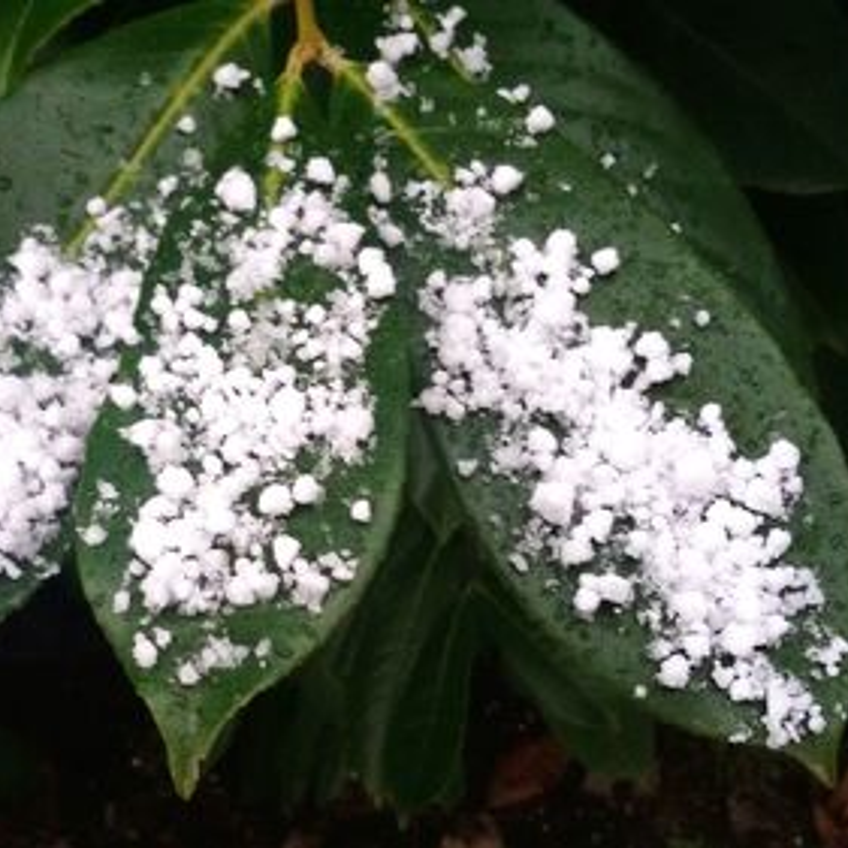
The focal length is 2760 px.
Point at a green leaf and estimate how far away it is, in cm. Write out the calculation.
Location: (713, 378)
Edge pixels: (496, 70), (828, 777)
Size in the image = √((828 - 496)² + (777 - 70)²) = 781 px
Real size ≈ 12.8 cm
Depth = focal length · real size / size in the image = 2760 · 12.8 / 781 = 45.2 cm
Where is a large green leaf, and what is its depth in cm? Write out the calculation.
Location: (312, 520)
Edge pixels: (179, 786), (342, 104)
Size in the image = √((342 - 179)² + (786 - 104)²) = 701 px
Real size ≈ 11.0 cm
Depth = focal length · real size / size in the image = 2760 · 11.0 / 701 = 43.3 cm
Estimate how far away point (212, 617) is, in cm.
43.1
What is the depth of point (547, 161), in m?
0.471
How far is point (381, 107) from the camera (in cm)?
47.6
